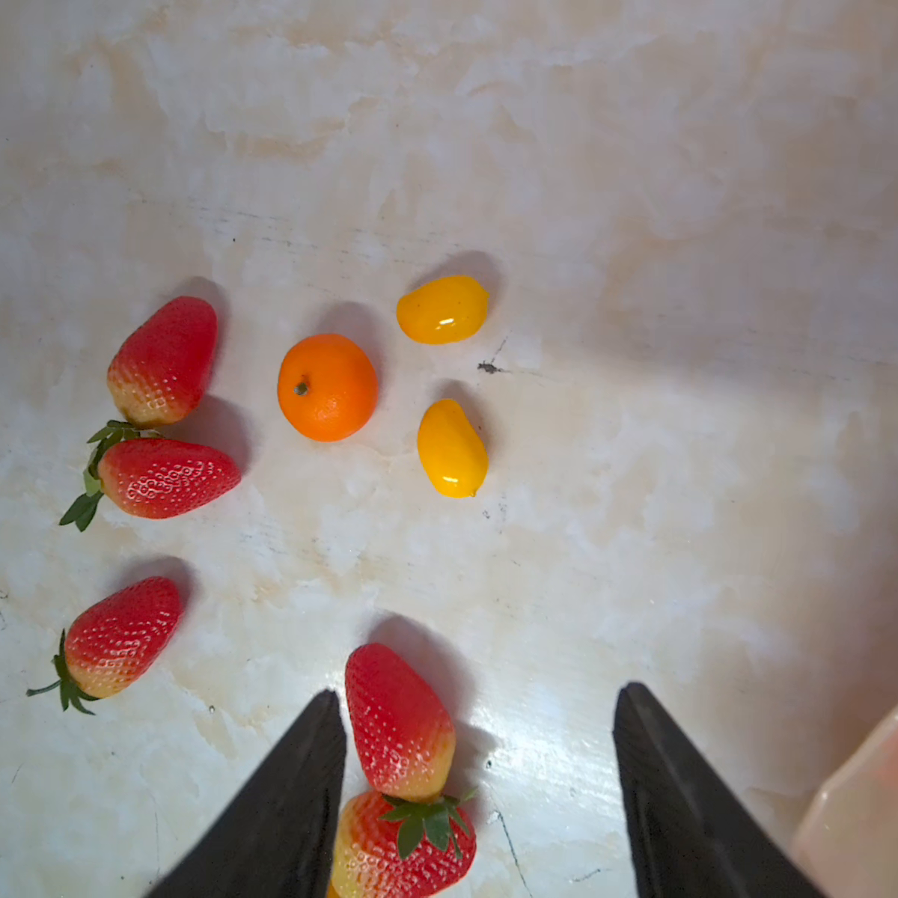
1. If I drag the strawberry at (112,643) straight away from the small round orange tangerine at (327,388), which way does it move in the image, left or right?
Left
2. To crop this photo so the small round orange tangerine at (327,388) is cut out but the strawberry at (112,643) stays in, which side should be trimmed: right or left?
Right
